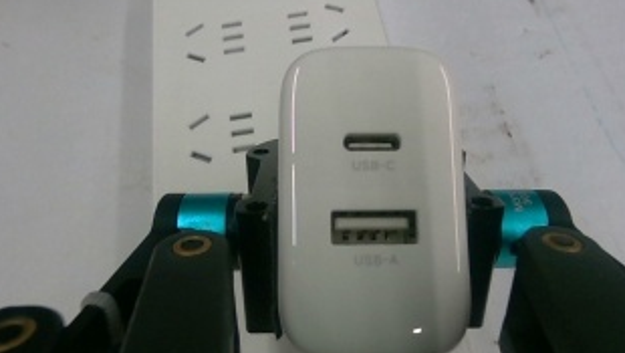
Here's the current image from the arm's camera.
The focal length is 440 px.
[INFO] the spot at (188, 198) depth beyond the spot at (230, 293): 2.8cm
[INFO] the spot at (271, 154)-the spot at (192, 277) closer to camera: The spot at (192, 277)
[INFO] closer: the spot at (410, 220) or the spot at (57, 192): The spot at (410, 220)
[INFO] the spot at (490, 245) observed depth: 8.5cm
[INFO] Distance (the spot at (57, 192), the spot at (230, 293)): 14.2cm
[INFO] point-to-point distance the spot at (192, 277)–the spot at (410, 220): 3.9cm
[INFO] real distance the spot at (188, 198) to the spot at (271, 154): 2.2cm
